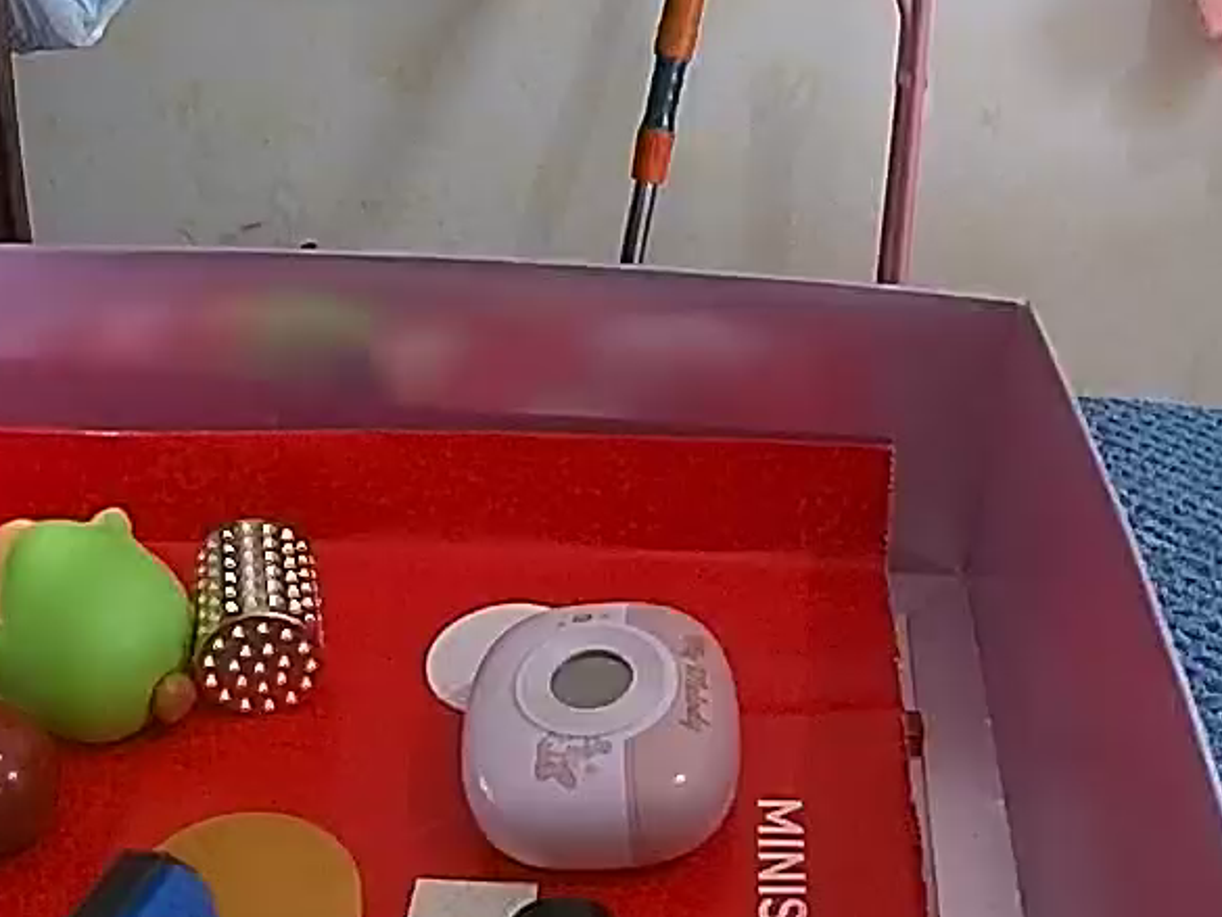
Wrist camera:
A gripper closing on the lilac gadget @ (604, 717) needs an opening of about 4.5 cm.
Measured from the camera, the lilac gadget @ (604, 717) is 20.2 cm away.
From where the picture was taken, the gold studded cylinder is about 22.7 cm away.
